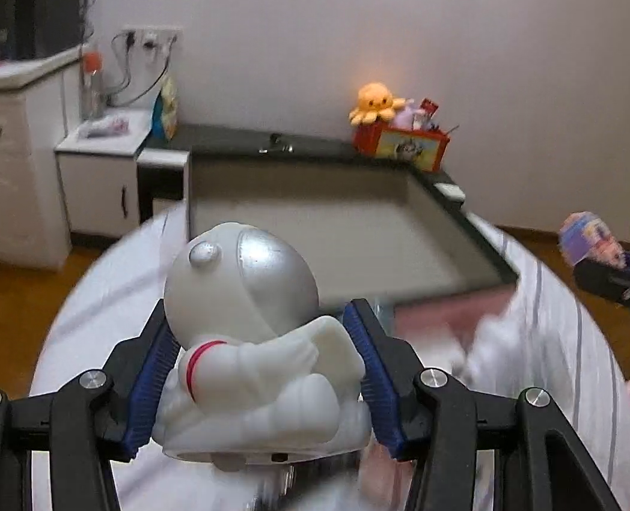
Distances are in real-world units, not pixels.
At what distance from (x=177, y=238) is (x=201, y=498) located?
0.793ft

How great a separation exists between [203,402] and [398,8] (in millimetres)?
1505

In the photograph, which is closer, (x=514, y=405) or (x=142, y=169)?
(x=514, y=405)

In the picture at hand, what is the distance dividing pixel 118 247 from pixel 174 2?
3.978ft

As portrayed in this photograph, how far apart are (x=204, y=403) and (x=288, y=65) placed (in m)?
1.414

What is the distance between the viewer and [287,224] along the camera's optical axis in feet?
1.278

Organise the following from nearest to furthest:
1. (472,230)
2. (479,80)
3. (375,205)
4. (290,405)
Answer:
(290,405), (472,230), (375,205), (479,80)

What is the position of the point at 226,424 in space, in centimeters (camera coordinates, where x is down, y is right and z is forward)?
(3.8, -1.8, 7.4)

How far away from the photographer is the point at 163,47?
1.137 metres

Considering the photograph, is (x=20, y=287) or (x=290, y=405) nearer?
(x=290, y=405)

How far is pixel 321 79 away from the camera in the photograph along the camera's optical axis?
1324 millimetres

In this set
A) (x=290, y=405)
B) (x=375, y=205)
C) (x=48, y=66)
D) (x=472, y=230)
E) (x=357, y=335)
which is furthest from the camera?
(x=48, y=66)

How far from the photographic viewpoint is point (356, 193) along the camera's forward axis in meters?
0.459

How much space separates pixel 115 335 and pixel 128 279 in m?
0.062

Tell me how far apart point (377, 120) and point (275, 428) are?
1.329m

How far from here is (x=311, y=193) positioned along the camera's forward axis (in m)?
0.440

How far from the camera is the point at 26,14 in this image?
0.695 metres

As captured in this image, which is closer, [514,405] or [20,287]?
[514,405]

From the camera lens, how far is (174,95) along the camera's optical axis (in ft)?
3.861

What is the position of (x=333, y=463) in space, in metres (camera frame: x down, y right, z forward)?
(0.129, 0.016, 0.204)

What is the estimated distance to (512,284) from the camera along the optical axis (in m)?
0.301

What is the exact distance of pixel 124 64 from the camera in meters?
1.146

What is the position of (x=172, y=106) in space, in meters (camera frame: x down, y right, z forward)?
(-0.529, -0.500, 1.174)
